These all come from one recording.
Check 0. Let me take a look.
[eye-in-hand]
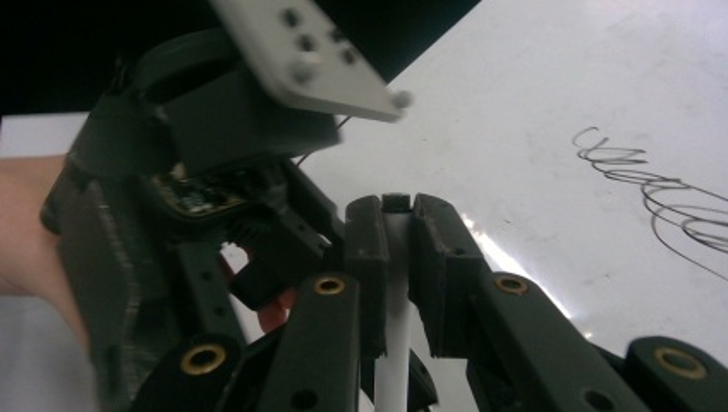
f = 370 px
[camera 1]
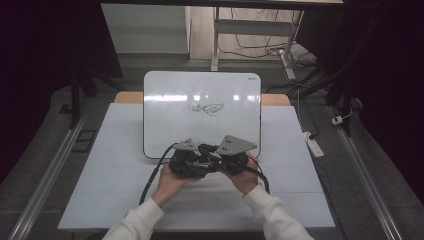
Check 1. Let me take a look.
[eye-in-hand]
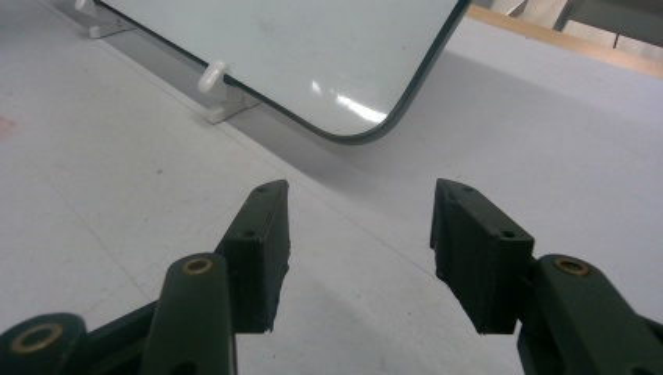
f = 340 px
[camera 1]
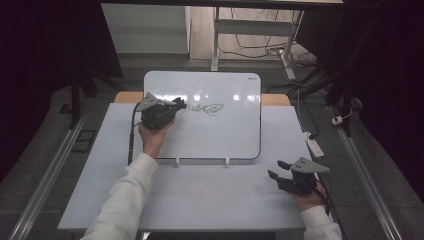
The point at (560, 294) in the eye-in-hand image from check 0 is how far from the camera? The point at (560, 294) in the eye-in-hand image from check 0 sits about 0.195 m away.
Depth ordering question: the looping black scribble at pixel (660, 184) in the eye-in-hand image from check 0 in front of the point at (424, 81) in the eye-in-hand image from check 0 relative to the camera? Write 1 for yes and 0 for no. 1
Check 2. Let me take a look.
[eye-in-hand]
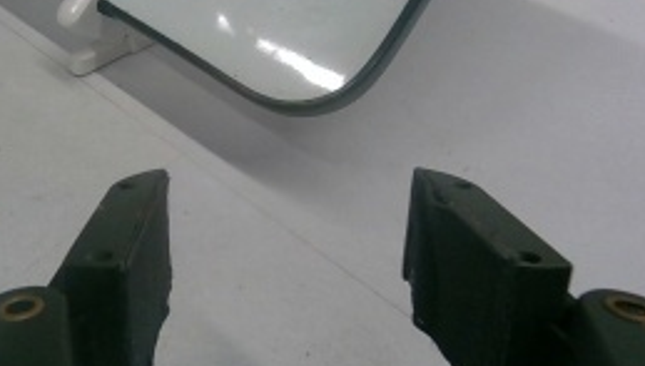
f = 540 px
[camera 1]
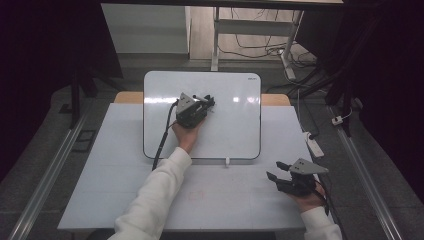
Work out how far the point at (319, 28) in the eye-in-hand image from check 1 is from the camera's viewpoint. I'd estimate 0.188 m.
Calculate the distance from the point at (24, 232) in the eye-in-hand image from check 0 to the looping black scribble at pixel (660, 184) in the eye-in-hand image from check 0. It's about 0.264 m.
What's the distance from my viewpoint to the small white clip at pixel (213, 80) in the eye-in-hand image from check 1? 0.205 m, roughly.
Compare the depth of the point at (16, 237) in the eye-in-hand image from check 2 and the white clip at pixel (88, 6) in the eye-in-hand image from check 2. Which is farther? Farther: the white clip at pixel (88, 6) in the eye-in-hand image from check 2
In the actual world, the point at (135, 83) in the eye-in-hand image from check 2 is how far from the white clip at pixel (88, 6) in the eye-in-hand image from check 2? roughly 0.036 m
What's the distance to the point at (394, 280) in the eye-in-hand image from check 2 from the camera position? That's 0.180 m.
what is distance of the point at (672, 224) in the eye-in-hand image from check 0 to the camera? 0.187 m, roughly.
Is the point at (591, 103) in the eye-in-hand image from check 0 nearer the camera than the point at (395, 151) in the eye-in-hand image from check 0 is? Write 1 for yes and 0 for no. 1
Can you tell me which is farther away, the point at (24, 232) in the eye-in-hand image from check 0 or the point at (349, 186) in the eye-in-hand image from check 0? The point at (349, 186) in the eye-in-hand image from check 0 lies farther out.
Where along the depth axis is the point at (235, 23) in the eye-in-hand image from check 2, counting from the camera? About 0.184 m.
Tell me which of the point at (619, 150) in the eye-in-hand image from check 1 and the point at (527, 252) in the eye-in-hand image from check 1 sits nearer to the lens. The point at (527, 252) in the eye-in-hand image from check 1.
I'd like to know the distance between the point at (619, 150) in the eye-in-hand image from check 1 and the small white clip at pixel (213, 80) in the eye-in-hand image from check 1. ~0.273 m
